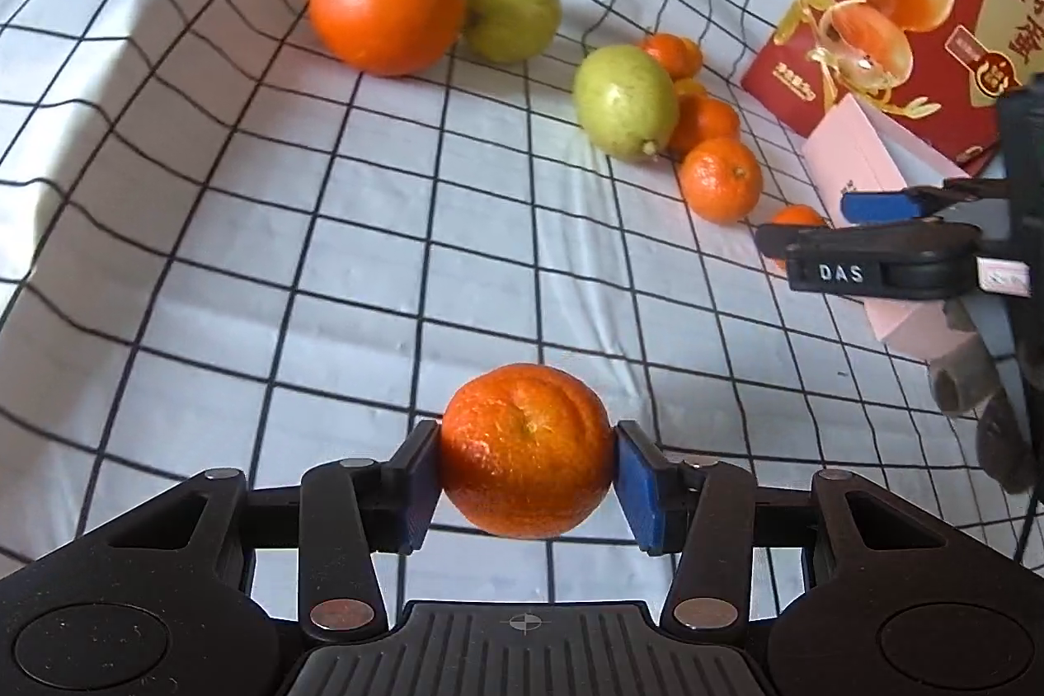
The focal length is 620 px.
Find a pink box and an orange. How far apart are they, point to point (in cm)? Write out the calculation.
Pink box: at (858, 149), depth ~ 39.8 cm
Orange: at (528, 458), depth ~ 12.6 cm
Difference across the image ~ 28.1 cm
Depth difference = 39.8 - 12.6 = 27.2 cm
Distance = sqrt(difference across the image**2 + depth difference**2) = sqrt(28.1**2 + 27.2**2) = 39.1 cm
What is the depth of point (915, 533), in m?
0.071
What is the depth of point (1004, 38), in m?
0.369
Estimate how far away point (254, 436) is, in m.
0.175
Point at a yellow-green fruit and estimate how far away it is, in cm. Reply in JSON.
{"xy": [514, 11], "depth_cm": 32.7}
